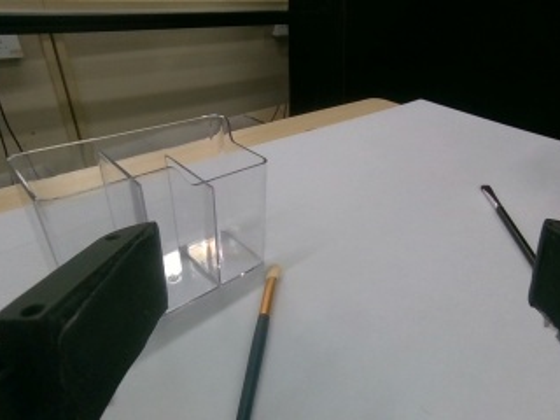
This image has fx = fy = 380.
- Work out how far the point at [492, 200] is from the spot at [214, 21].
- 1043 mm
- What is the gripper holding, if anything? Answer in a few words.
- Nothing; it's open and empty
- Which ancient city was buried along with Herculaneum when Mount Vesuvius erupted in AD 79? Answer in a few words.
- Pompeii
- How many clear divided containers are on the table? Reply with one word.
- One
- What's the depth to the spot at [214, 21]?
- 1157 mm
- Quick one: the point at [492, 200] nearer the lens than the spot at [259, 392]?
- no
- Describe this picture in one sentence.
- Two black gripper fingers reach over a white tabletop with a clear plastic divided container, a dark-handled applicator with a tan tip, and a thin black tool on it.
